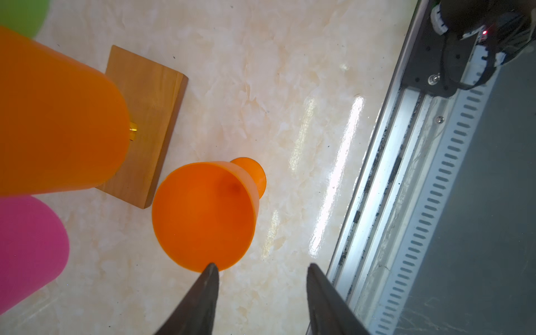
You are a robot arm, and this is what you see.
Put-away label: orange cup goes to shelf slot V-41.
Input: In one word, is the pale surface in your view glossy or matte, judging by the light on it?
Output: Glossy
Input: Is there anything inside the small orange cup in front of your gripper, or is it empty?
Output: The small orange cup is empty.
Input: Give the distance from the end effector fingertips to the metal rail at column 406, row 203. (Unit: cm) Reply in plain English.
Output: My estimate: 29.8 centimetres.
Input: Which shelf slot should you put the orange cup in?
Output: The orange cup should go in shelf slot V-41.
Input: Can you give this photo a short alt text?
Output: Gripper above colourful plastic cups on a pale surface
